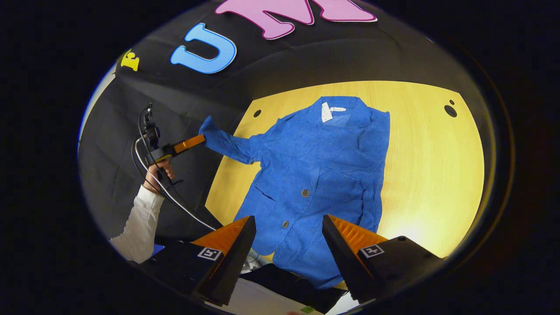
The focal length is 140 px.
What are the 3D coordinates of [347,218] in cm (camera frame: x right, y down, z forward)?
(15.2, 14.8, 27.0)

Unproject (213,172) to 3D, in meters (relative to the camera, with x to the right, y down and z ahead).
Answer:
(-0.553, 0.103, 1.044)

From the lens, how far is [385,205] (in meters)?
0.237

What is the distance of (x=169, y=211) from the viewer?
774 mm

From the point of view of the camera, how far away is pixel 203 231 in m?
0.996

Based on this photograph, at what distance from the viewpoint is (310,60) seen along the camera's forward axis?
36.9cm

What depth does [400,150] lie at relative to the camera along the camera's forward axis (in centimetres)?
25.6

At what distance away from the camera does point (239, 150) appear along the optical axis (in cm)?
57.4

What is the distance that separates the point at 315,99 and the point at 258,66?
11.37 inches

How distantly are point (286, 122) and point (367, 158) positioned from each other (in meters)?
0.335

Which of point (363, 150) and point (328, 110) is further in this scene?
point (328, 110)

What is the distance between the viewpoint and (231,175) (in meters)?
0.623

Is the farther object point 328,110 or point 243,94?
point 243,94

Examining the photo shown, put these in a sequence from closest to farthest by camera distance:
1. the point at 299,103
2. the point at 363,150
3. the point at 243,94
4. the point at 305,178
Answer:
the point at 363,150 < the point at 305,178 < the point at 299,103 < the point at 243,94

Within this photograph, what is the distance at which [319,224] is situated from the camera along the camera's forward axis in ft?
0.990

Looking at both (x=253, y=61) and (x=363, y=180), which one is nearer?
(x=363, y=180)

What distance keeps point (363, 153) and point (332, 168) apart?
0.093 meters

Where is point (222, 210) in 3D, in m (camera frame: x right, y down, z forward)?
(-0.274, 0.261, 0.571)

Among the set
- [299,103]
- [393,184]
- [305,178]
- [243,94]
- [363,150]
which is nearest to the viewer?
[393,184]

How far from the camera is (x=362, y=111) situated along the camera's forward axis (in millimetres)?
341

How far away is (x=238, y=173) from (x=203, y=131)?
10.20 inches

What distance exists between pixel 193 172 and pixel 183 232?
67.2 cm

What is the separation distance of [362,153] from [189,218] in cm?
128.4
